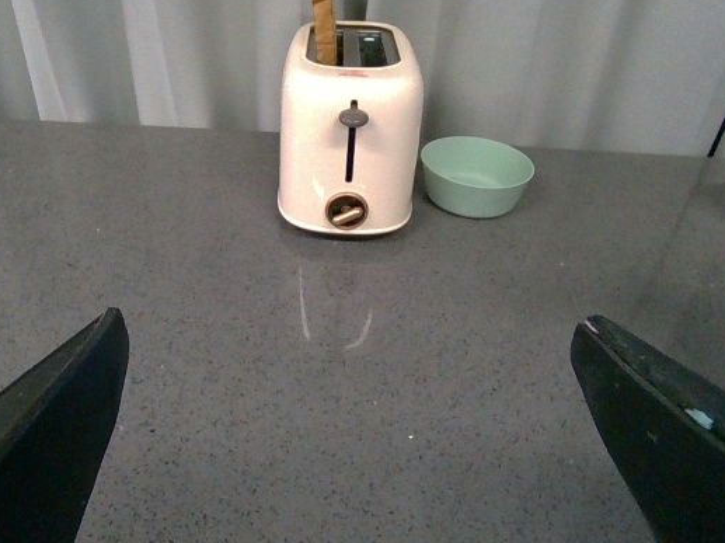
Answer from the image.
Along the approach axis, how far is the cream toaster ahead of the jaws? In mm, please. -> 358
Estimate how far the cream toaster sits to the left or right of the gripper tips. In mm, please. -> 36 to the right
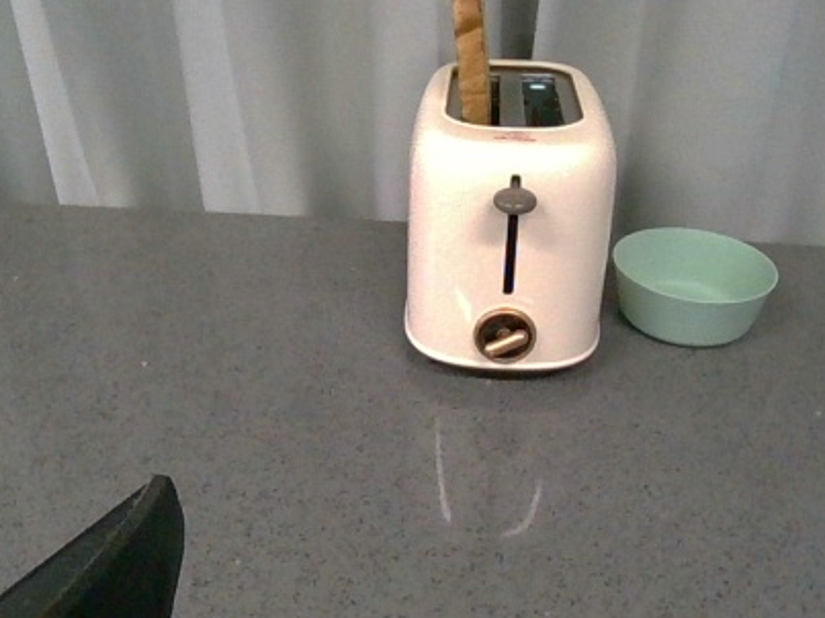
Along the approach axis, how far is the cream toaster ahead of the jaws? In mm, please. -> 363
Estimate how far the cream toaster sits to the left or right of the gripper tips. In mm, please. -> 40 to the right
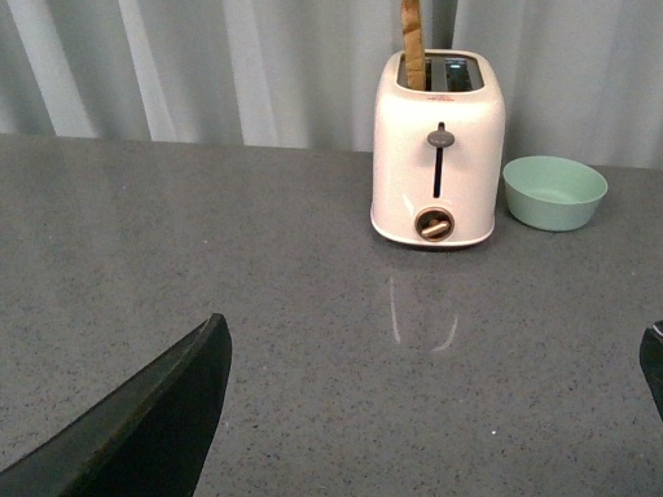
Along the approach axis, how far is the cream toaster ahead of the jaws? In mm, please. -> 362
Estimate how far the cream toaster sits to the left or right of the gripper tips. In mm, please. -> 40 to the right
